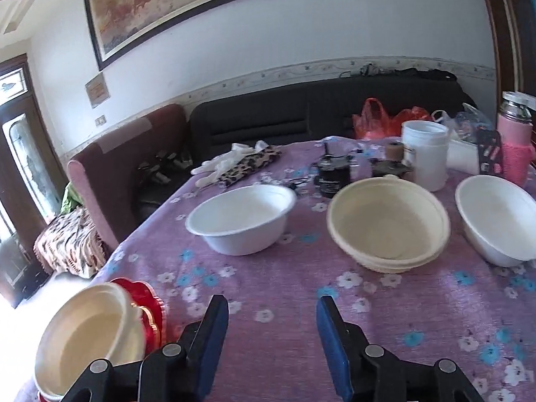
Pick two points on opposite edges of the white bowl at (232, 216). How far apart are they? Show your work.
Physical size: about 12.0 cm
Opposite edges: (195, 234), (292, 208)
Size in pixels = sqrt((292 - 195)^2 + (234 - 208)^2) = 100 px
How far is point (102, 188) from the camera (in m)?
1.108
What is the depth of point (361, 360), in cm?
7.2
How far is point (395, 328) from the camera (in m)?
0.209
